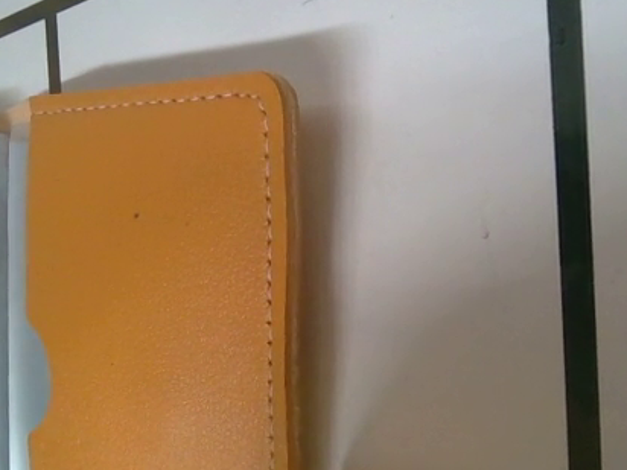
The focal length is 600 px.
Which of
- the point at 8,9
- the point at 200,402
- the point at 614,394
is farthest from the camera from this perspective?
the point at 8,9

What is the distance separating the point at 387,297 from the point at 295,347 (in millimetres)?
15

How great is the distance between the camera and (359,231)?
0.090 m

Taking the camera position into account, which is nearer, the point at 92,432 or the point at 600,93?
the point at 600,93

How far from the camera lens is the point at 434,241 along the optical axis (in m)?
0.083

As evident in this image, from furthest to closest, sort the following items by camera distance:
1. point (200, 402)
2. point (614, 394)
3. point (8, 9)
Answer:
point (8, 9) → point (200, 402) → point (614, 394)

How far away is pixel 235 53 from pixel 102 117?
0.024 m

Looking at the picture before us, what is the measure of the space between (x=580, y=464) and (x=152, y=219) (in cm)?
7.0

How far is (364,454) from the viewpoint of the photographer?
0.290ft

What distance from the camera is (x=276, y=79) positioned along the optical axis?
0.283 ft

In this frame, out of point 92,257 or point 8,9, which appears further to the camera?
point 8,9

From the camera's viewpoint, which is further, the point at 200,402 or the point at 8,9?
the point at 8,9

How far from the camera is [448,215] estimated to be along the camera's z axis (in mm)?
82

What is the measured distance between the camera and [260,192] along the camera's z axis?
8.6cm

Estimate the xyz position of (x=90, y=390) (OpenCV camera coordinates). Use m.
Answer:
(-0.039, 0.027, 0.103)

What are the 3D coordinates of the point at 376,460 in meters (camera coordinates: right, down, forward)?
(0.009, 0.034, 0.087)

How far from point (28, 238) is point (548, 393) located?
0.302 feet

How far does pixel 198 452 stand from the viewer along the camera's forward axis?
92 mm

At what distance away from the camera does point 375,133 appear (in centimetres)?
8.8

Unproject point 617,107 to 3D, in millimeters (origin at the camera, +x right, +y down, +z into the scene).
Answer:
(36, -15, 71)

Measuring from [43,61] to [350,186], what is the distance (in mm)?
80

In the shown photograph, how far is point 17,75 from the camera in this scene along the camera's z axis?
0.135 meters

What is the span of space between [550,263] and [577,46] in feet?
0.087
